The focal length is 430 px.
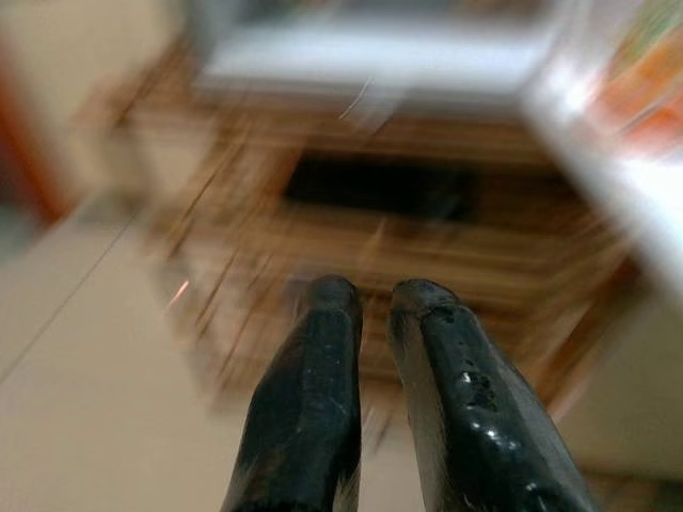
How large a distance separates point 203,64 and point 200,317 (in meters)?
0.424

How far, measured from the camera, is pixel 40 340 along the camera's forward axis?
87.5 cm

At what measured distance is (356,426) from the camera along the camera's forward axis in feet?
0.203

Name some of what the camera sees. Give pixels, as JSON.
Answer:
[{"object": "wooden slatted crate", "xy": [395, 214]}]

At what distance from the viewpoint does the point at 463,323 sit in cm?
7.2

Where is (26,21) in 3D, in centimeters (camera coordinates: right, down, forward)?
(-58.6, -42.6, 80.4)

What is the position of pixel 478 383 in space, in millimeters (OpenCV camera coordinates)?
(19, 19, 61)

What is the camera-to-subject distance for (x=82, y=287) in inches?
38.38

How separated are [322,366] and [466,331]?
0.024 meters

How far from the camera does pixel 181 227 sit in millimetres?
630

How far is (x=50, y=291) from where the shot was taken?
966 millimetres

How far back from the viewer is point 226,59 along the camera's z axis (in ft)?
1.455

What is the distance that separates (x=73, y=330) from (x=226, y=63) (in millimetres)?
712

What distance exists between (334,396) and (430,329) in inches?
0.80

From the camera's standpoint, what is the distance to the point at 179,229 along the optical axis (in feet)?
2.071
